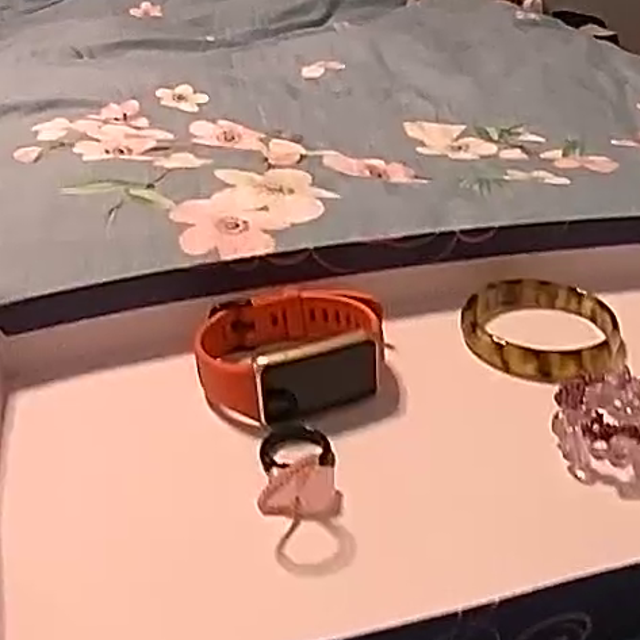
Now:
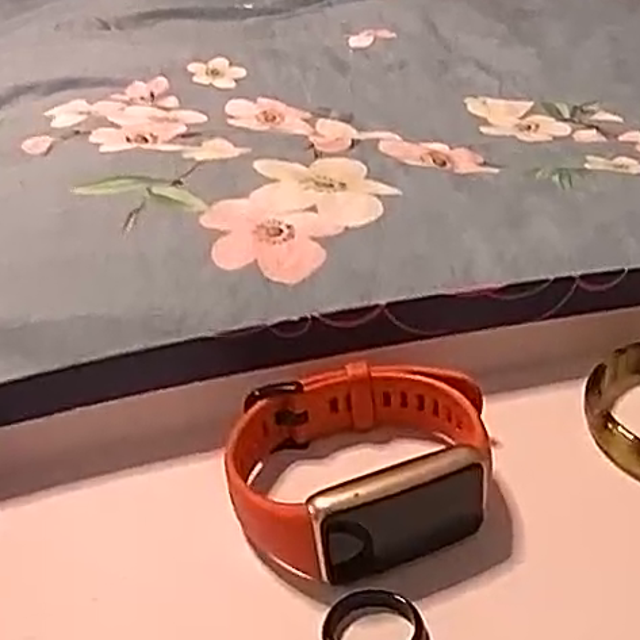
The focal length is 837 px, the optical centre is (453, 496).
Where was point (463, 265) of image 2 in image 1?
hidden
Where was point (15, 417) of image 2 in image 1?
[37, 325]
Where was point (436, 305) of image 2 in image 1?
[350, 249]
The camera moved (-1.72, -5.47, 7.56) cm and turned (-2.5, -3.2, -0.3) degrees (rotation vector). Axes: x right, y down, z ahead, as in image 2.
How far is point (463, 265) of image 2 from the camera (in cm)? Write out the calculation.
In image 1: hidden, so can't triangulate
Depth ≈ 43.8 cm
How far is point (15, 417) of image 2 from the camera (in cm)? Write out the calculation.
In image 1: (37, 325)
Lens distortion: too large to triangulate
Depth ≈ 20.7 cm
